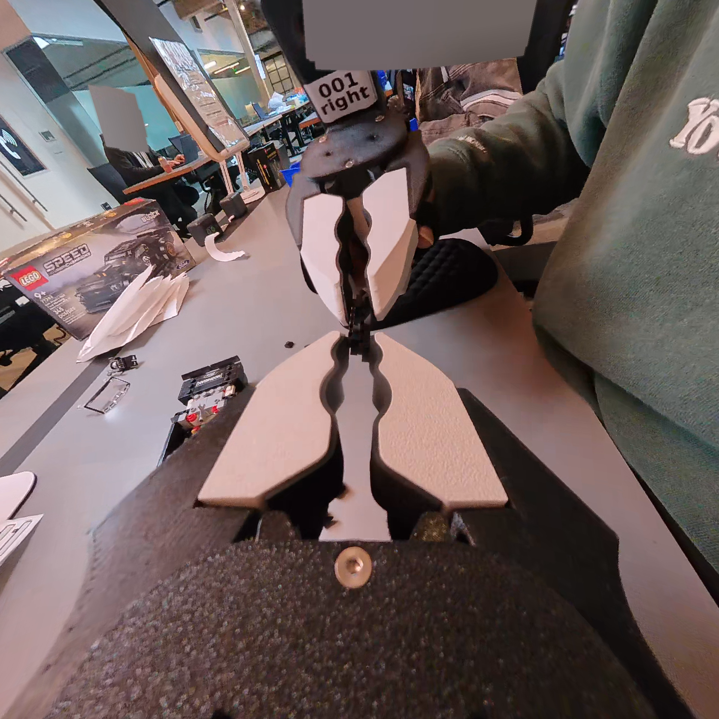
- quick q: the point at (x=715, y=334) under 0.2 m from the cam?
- Yes.
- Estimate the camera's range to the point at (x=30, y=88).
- 4.161 m or so.
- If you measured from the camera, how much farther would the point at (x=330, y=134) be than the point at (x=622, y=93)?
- By about 0.049 m.
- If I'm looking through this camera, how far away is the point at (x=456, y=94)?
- The depth is 0.794 m.
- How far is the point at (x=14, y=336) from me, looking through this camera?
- 1.719 m.
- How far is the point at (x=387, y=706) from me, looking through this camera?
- About 0.037 m from the camera.
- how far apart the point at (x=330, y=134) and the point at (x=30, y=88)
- Looks like 6.999 m.
